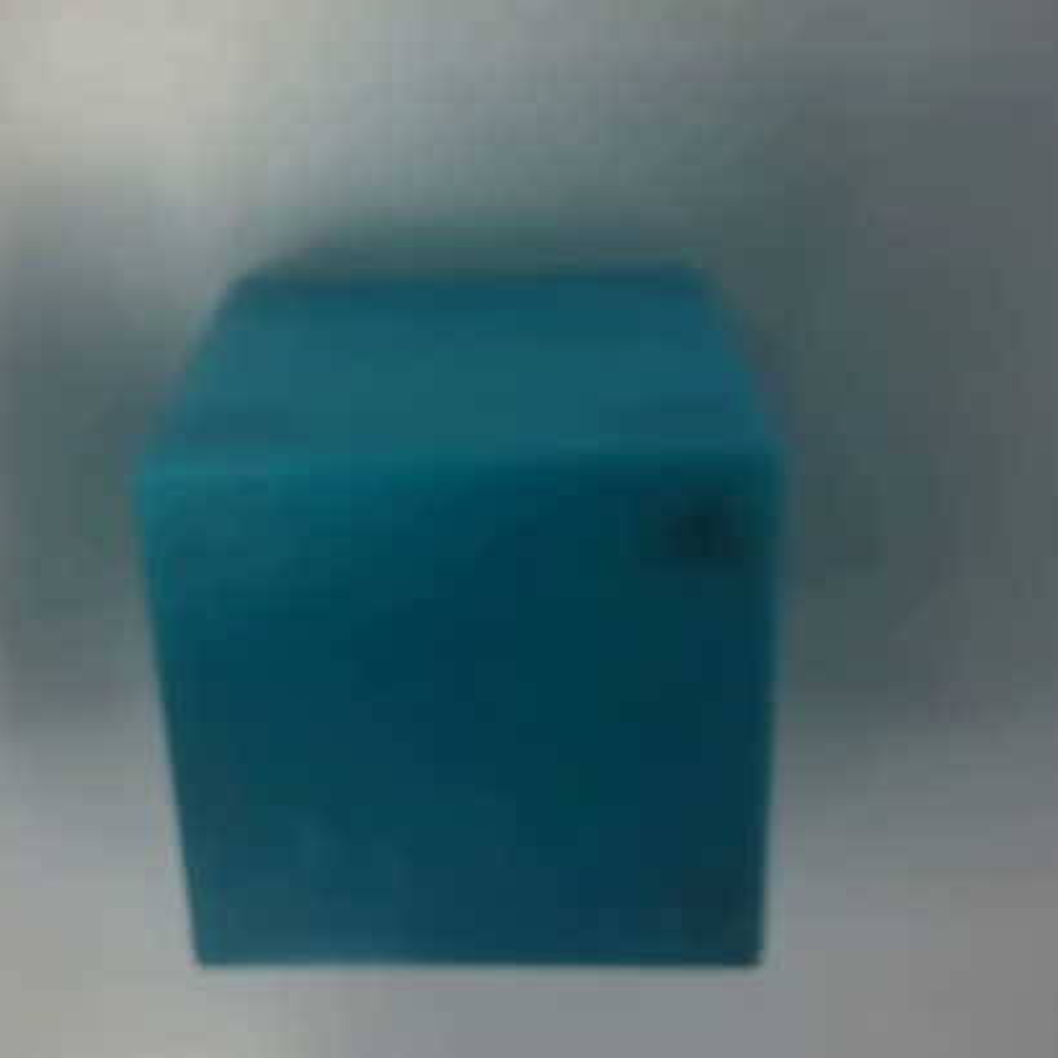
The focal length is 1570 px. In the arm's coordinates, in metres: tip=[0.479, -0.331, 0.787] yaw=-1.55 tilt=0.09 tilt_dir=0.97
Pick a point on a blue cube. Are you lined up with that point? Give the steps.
Blue cube: at (458, 625)
Where the gripper would land: (430, 888)
Error right in the image ≈ 0.002 m
Error up in the image ≈ 0.028 m
Image right, in the arm's axes = (cos(yaw), sin(yaw)) = (cos(-1.55), sin(-1.55)) = (0.021, -1.000)
Image up, in the arm's axes = (-sin(yaw), cos(yaw)) = (1.000, 0.021)
Move = error right × image right + error up × image up = 0.002 × (0.021, -1.000) + 0.028 × (1.000, 0.021) = (0.028, -0.001) m
New position = tip + move = (0.479, -0.331) + (0.028, -0.001) = (0.507, -0.332) m
Distance to move = √(0.028² + (-0.001)²) = 0.028 m
Lined up (within 0.02 m)? 0.028 ≥ 0.02, so no
